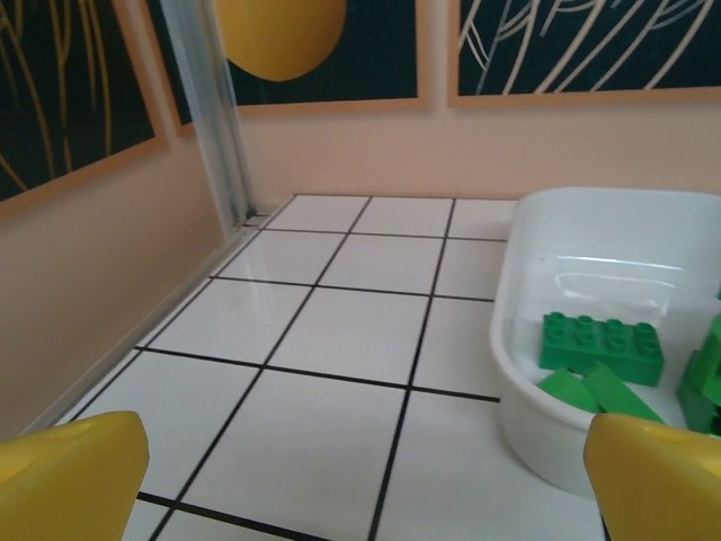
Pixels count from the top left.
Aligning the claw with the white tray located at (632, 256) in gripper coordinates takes 21.1 centimeters right and 6.9 centimeters down.
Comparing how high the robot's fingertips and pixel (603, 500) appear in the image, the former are higher.
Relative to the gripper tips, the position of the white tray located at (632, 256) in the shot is higher.
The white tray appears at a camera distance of 34.5 centimeters.
